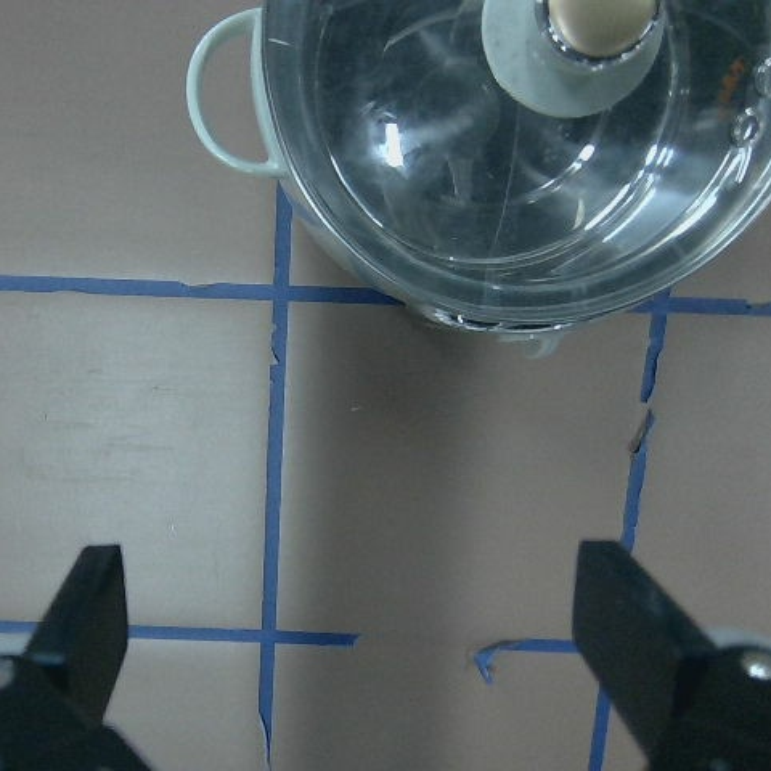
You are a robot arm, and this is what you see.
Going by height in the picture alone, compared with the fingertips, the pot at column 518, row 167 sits higher.
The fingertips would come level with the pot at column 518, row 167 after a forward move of 0.27 m.
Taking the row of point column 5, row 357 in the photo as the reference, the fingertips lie below it.
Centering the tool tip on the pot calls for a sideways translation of 0.10 m right.
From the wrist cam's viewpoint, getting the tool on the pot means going up.
